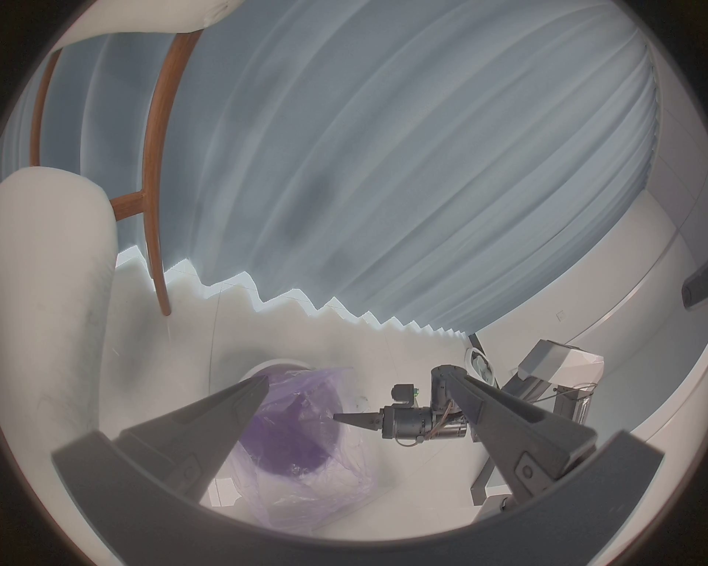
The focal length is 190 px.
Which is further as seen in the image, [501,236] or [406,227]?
[501,236]

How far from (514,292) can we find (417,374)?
98.8 cm

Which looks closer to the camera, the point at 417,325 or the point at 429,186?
the point at 429,186

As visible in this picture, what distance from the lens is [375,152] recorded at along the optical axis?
31.8cm

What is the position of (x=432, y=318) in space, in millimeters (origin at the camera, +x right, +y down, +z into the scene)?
(520, 235, 1198)

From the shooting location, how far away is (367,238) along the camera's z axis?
57.3 centimetres

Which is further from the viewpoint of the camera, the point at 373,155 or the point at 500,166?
the point at 500,166

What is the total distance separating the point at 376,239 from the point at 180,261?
2.048 feet

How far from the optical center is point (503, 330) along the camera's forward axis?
164.8 centimetres

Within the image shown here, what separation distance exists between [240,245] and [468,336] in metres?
2.304

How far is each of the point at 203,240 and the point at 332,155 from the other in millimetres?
384

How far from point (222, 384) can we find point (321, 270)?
1.585ft

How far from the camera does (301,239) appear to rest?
0.459m

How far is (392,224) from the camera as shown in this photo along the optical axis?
0.525 meters

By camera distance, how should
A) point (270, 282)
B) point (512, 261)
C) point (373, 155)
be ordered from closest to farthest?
point (373, 155) < point (270, 282) < point (512, 261)

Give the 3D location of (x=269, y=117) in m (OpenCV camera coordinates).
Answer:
(-0.135, -0.267, 0.232)

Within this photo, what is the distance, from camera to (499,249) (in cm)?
72.1

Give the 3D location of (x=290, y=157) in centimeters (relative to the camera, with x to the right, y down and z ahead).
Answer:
(-13.4, -26.6, 34.9)

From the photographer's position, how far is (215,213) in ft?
1.156

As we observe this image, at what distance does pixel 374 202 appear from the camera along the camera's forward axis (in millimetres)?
511

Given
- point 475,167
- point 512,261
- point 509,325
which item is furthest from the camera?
point 509,325

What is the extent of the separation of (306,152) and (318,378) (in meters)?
0.491

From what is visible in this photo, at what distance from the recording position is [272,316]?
652mm
